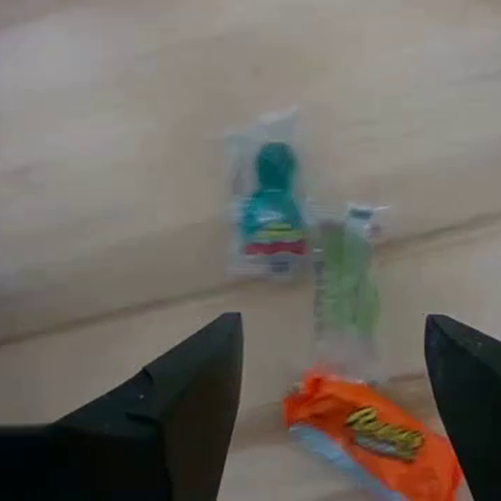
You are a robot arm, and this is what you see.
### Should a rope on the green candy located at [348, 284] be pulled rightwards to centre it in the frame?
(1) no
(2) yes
(1) no

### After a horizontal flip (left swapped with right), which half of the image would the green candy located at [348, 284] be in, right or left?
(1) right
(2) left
(2) left

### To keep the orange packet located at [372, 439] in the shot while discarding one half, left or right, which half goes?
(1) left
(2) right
(1) left

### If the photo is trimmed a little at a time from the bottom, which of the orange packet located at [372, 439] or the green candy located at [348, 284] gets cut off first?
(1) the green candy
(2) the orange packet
(2) the orange packet

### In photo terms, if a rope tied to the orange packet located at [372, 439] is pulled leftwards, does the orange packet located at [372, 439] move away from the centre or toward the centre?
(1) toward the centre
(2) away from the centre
(1) toward the centre

